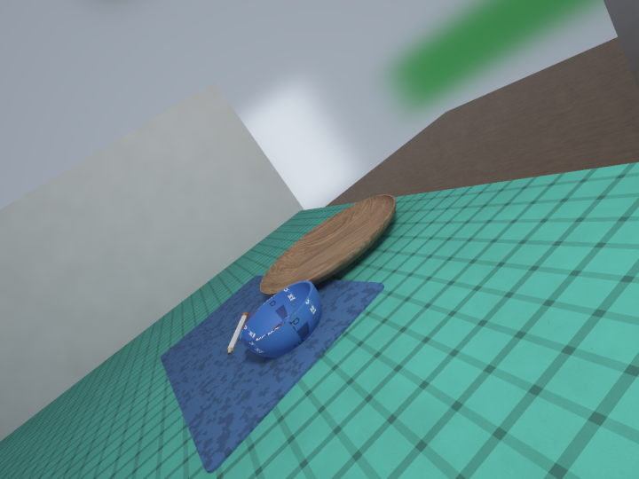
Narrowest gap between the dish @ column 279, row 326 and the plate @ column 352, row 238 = 0.8 cm
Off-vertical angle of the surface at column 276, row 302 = 7 degrees
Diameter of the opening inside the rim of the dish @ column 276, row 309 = 9.2 cm
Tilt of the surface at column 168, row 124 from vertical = 0 degrees
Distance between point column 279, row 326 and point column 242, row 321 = 18.9 cm
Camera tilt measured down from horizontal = 14 degrees
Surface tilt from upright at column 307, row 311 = 6 degrees
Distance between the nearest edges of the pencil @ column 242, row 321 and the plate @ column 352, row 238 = 4.2 cm
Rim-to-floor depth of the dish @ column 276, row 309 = 2.8 cm
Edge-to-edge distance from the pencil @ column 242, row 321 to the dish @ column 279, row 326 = 5.9 cm
